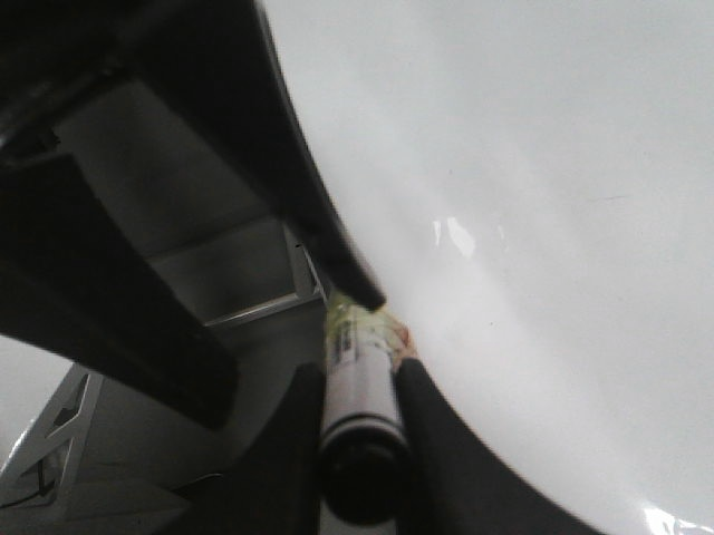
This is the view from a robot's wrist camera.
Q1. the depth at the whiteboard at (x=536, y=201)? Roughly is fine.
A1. 10 in.

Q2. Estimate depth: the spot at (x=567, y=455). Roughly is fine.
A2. 9 in.

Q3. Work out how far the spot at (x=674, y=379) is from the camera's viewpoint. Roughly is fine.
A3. 8 in.

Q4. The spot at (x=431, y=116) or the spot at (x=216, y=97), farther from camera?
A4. The spot at (x=431, y=116).

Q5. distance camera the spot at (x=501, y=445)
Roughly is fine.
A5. 9 in.

